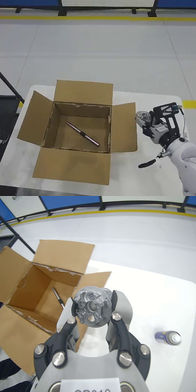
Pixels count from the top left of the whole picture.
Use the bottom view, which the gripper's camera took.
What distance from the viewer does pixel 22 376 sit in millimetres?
901

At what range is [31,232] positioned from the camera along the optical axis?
6.313 ft

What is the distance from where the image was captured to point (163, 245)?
122.6 cm

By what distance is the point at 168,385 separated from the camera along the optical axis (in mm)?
283

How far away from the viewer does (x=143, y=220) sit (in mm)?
1467

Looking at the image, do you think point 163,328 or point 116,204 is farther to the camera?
point 116,204

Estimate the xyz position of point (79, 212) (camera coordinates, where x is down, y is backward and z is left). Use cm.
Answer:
(-183.5, -189.8, 41.1)

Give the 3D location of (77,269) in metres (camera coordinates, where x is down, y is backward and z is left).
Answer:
(-0.090, -0.338, 0.079)

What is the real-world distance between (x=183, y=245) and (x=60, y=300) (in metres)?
1.71

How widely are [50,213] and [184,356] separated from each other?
322.6cm

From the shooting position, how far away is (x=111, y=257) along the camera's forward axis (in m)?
1.28

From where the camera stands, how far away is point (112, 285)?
461mm

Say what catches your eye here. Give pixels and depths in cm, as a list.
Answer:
- gear (91,308): 12.3 cm

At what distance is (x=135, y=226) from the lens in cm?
145.1

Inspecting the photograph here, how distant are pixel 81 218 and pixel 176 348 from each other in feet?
7.92

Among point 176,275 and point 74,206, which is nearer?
point 176,275

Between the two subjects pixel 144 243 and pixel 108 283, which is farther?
pixel 144 243

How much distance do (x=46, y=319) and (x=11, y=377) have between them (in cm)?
122.2
